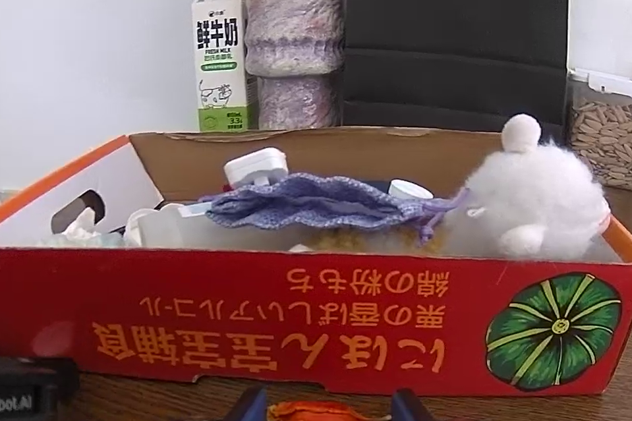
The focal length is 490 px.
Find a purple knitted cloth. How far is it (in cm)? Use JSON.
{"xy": [304, 199], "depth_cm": 18.4}
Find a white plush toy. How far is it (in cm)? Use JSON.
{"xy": [534, 202], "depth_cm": 15.5}
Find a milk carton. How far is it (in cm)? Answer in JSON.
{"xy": [223, 92], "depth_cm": 62.3}
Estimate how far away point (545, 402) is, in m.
0.20
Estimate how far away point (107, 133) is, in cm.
84.9
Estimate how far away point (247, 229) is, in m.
0.21
